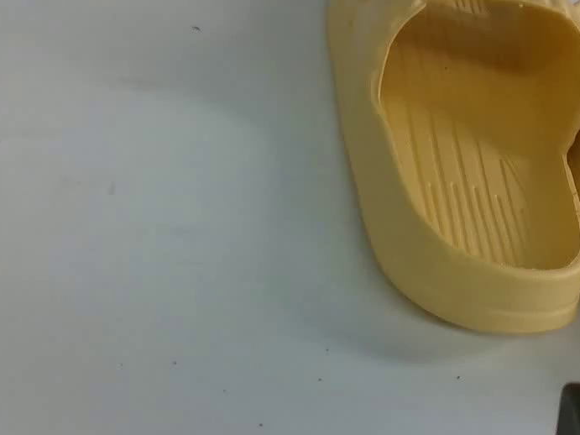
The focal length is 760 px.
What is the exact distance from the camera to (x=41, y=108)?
0.905 feet

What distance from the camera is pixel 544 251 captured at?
0.263 metres

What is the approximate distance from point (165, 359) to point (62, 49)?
0.140m

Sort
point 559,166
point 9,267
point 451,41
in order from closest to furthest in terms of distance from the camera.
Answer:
1. point 9,267
2. point 559,166
3. point 451,41

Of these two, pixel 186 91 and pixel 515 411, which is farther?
pixel 186 91

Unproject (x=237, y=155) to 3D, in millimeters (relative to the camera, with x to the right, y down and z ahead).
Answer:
(-19, -23, 286)

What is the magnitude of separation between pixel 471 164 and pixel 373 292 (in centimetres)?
7.7

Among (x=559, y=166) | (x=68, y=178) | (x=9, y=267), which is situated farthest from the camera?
(x=559, y=166)

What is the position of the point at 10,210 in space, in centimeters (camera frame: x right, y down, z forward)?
(-8.4, -0.2, 24.3)

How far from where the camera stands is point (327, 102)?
1.064 feet

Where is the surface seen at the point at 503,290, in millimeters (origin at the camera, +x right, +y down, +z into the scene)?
(68, 23, 236)

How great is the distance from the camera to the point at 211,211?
26.3cm

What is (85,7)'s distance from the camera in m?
0.322

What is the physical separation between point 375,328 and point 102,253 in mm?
89

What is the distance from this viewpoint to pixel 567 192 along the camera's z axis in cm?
28.7

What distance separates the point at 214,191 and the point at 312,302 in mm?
55

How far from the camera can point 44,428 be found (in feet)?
0.651

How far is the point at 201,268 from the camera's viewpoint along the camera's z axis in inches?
9.64

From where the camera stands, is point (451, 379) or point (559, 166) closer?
point (451, 379)

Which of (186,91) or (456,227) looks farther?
(186,91)

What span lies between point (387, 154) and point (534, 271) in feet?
0.223

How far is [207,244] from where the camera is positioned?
0.252m

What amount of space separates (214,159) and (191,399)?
0.099m
